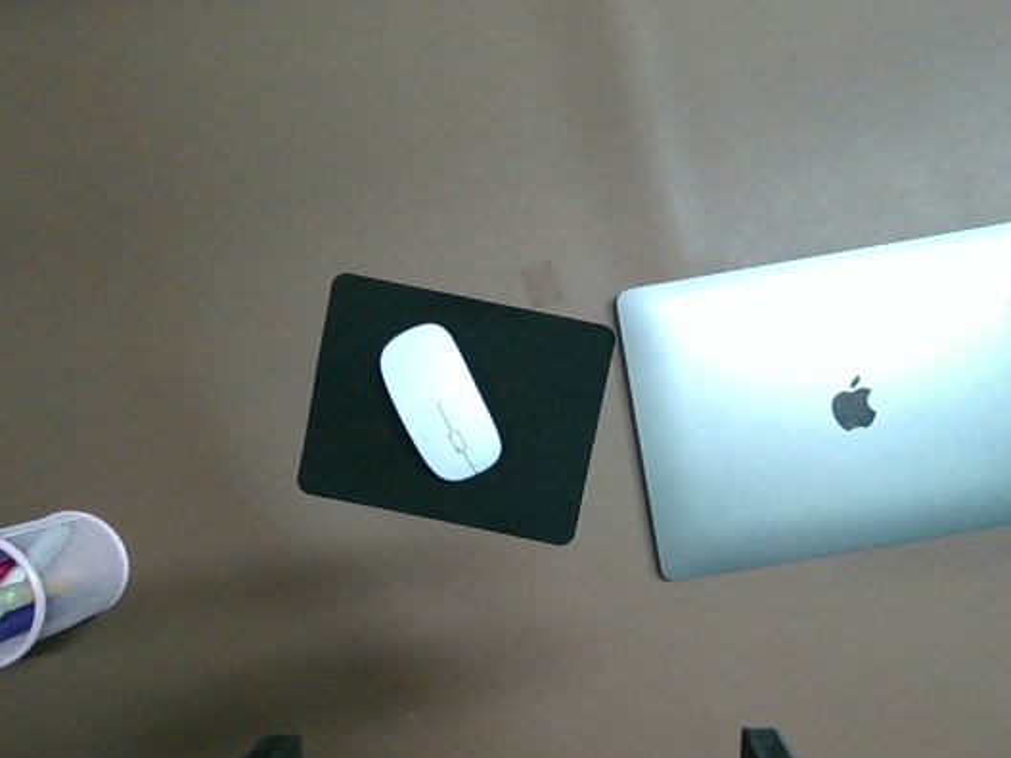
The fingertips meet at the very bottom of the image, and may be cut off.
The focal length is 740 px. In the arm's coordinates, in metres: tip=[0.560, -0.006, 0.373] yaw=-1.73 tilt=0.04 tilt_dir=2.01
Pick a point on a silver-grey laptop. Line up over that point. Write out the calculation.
Silver-grey laptop: pixel (866, 397)
Going straight down, the gripper lands at: (575, 496)
Offset right in the picture ≈ 0.206 m
Offset up in the picture ≈ 0.068 m
Picture right, in the arm's axes = (cos(yaw), sin(yaw)) = (cos(-1.73), sin(-1.73)) = (-0.159, -0.987)
Picture up, in the arm's axes = (-sin(yaw), cos(yaw)) = (0.987, -0.159)
Move = offset right × picture right + offset up × picture up = 0.206 × (-0.159, -0.987) + 0.068 × (0.987, -0.159) = (0.034, -0.214) m
Goal = tip + move = (0.560, -0.006) + (0.034, -0.214) = (0.594, -0.220) m
Length of the move = √(0.034² + (-0.214)²) = 0.217 m
Lined up before moving (within 0.02 m)? 0.217 ≥ 0.02, so no
